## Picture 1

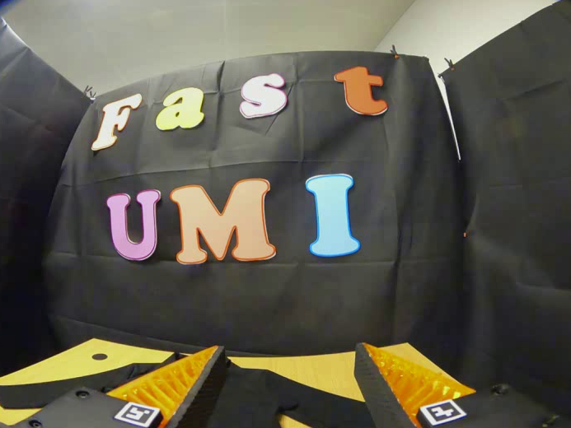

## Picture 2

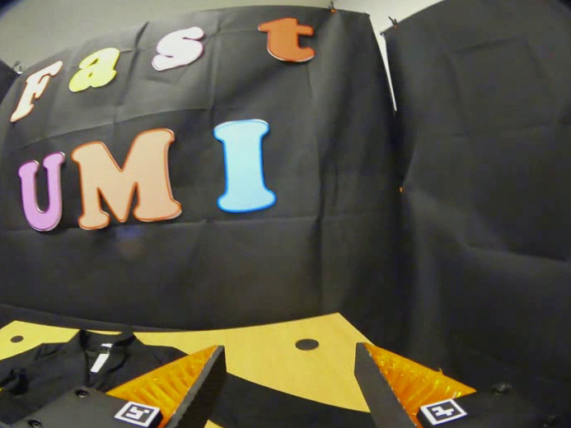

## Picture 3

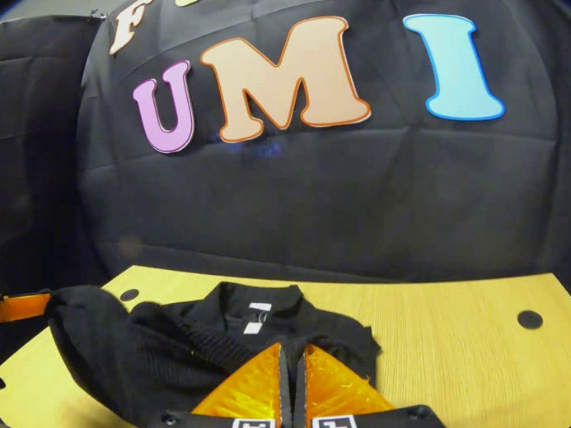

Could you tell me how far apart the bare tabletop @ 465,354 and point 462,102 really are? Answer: 505 mm
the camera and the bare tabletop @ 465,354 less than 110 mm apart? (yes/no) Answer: no
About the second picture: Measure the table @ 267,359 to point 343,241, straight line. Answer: 446 mm
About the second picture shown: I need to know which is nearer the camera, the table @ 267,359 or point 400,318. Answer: the table @ 267,359
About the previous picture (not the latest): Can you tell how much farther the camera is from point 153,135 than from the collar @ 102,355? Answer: 332 mm
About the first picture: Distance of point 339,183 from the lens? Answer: 902 mm
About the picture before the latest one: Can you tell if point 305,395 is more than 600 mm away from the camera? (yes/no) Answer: no
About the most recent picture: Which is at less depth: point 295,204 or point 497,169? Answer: point 497,169
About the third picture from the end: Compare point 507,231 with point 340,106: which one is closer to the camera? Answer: point 507,231
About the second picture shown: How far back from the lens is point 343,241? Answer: 785 mm
